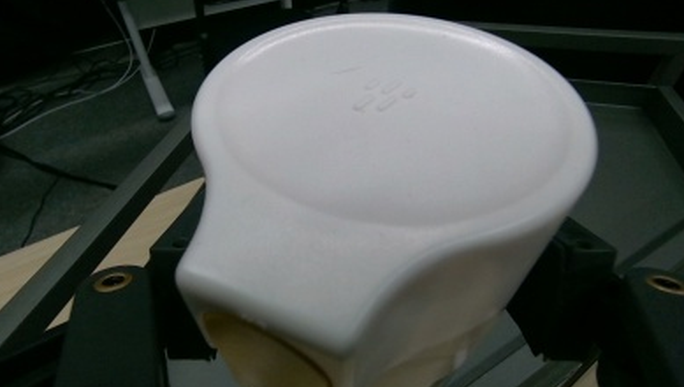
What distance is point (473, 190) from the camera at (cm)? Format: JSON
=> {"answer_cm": 6}
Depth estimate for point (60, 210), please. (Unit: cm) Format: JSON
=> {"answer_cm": 143}
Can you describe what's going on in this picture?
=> A smooth white object fills the middle of the view, with black gripper parts on either side of it. Behind it are dark metal frame bars and a pale wood-coloured surface. Cables and a light-coloured furniture leg can be seen on the dark floor at the upper left.
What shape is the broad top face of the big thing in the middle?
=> Roughly round, with a squared-off protrusion
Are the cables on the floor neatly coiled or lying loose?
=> Lying loose
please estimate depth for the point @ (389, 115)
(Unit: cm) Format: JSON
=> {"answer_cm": 7}
